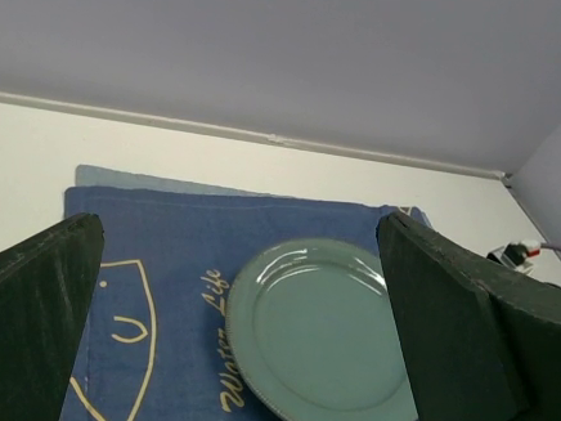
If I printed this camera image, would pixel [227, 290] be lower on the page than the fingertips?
Yes.
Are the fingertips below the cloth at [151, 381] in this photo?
No.
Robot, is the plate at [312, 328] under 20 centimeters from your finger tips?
No.
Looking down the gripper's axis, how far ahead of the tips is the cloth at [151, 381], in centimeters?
5.0
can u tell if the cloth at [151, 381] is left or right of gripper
left
